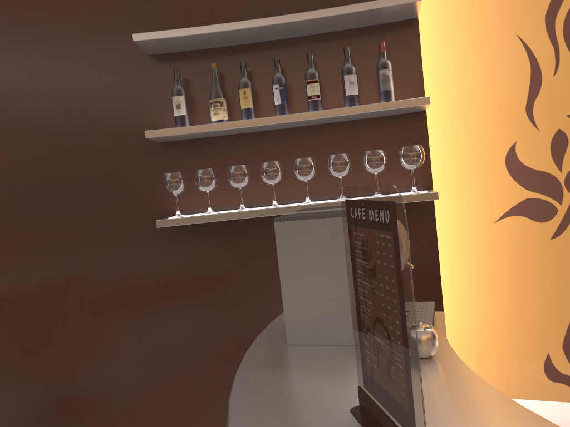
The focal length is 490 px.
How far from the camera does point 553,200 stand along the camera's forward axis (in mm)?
2933

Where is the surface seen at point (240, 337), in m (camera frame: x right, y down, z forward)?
(-0.24, 0.66, 2.62)

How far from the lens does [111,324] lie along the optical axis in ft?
8.50

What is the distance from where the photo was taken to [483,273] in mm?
3122

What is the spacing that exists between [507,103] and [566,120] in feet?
1.11

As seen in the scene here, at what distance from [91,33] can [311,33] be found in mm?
1113

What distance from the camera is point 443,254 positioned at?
320 centimetres

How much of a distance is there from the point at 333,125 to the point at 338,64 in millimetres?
303

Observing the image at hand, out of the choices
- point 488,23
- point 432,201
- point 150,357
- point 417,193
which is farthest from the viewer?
point 488,23

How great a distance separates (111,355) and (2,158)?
1.15 m

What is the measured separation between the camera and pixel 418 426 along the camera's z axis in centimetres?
68

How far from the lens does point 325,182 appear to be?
8.27ft

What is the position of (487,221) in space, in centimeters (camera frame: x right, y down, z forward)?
(127, 5, 308)

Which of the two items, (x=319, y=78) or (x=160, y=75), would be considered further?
(x=160, y=75)

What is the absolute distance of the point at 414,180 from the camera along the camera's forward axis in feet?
7.63

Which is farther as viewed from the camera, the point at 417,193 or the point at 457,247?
the point at 457,247

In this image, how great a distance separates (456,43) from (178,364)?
2499mm

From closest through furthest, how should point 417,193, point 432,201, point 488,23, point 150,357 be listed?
point 417,193 < point 432,201 < point 150,357 < point 488,23

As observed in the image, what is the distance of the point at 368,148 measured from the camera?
2475 millimetres

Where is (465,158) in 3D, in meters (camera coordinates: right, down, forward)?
(1.13, -0.34, 3.09)

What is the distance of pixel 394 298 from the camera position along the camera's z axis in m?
0.71

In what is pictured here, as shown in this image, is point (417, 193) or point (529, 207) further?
point (529, 207)

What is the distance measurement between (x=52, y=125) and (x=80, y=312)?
0.97 meters
